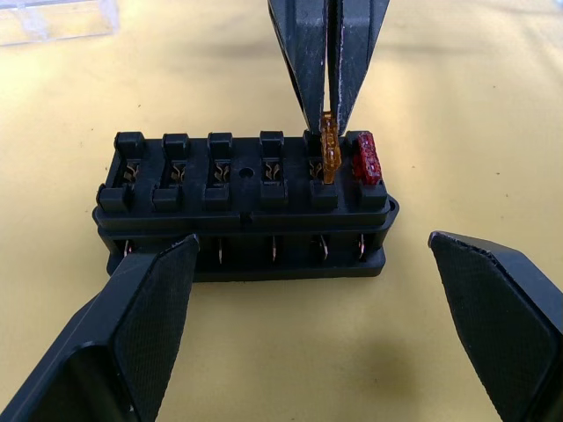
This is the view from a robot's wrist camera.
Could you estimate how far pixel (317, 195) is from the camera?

It's roughly 104mm from the lens.

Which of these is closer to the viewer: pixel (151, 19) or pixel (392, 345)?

Pixel (392, 345) is closest.

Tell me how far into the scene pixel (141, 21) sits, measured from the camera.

229mm or so.

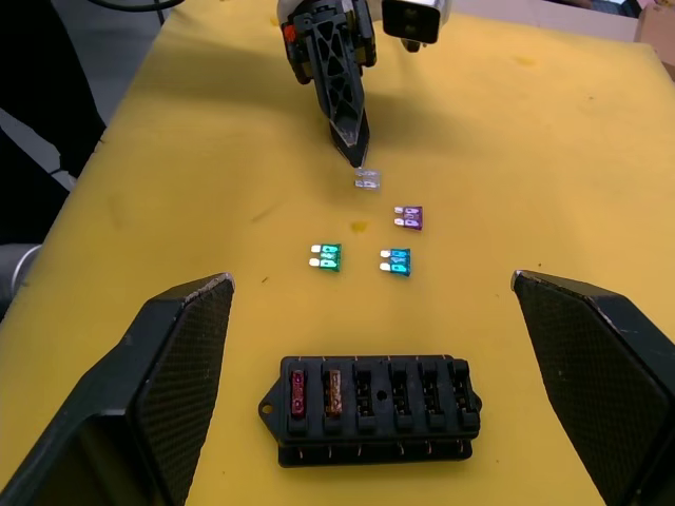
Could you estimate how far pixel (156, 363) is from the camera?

It's roughly 63mm from the lens.

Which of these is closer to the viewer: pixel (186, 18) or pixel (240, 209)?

Pixel (240, 209) is closest.

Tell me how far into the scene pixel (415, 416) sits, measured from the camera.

184mm or so.

